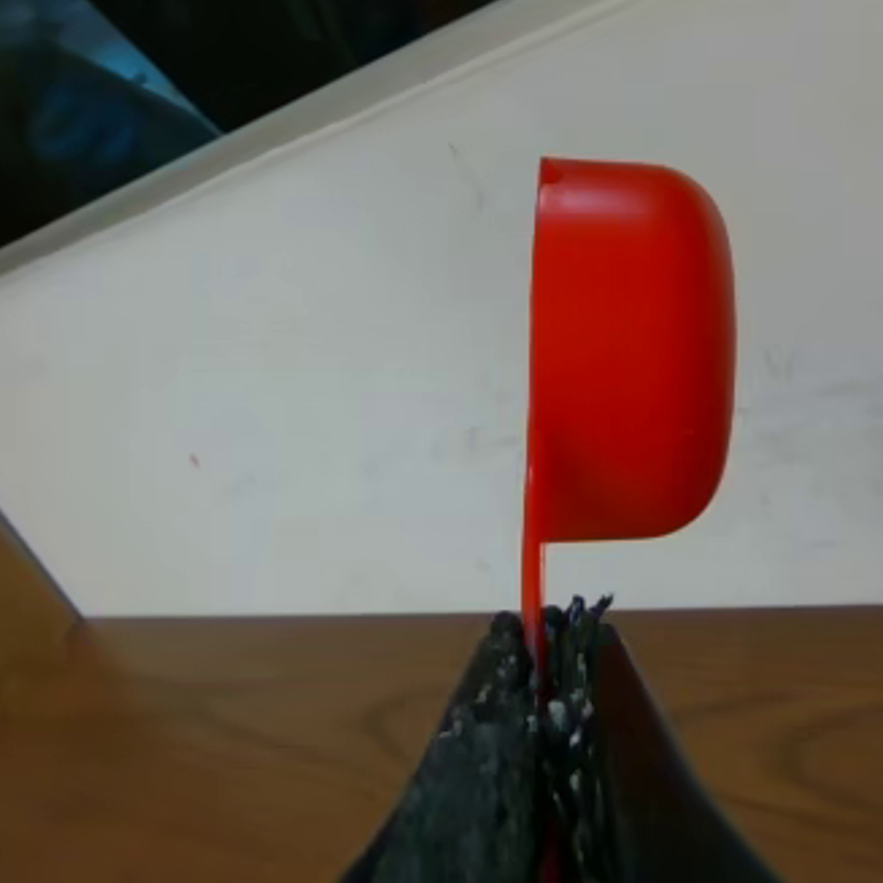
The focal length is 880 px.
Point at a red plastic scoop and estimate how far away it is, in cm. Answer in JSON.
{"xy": [633, 260], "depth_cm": 10.1}
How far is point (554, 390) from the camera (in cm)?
9.9
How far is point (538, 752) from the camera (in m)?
0.073
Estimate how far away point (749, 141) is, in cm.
40.2
